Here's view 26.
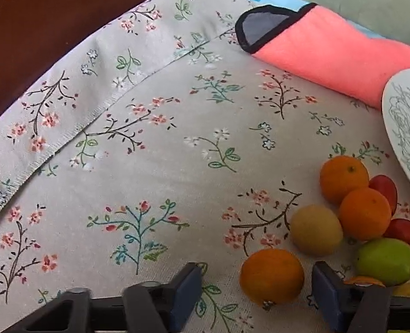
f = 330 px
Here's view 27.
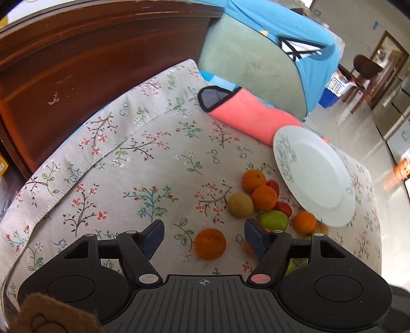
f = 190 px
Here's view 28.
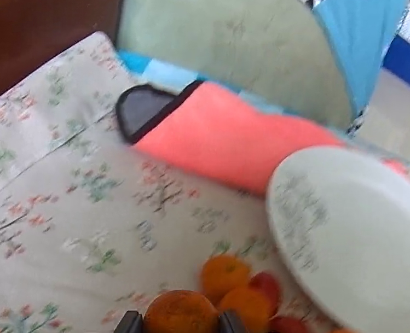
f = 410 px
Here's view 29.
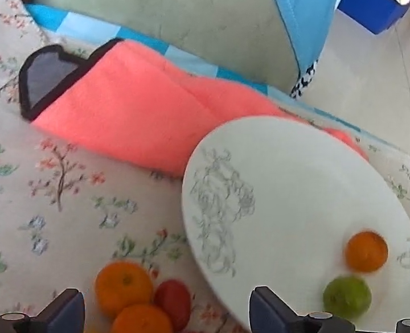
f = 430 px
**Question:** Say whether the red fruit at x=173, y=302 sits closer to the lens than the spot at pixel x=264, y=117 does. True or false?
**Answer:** True.

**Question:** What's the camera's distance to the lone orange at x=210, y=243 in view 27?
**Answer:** Approximately 168 millimetres.

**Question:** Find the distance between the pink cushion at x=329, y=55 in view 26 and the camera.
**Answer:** Approximately 260 millimetres.

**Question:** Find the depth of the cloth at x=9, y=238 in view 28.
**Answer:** Approximately 246 millimetres.

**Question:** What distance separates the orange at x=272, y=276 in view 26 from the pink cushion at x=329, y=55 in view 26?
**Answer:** Approximately 203 millimetres.

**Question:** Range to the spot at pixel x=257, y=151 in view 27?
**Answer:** Approximately 297 millimetres.

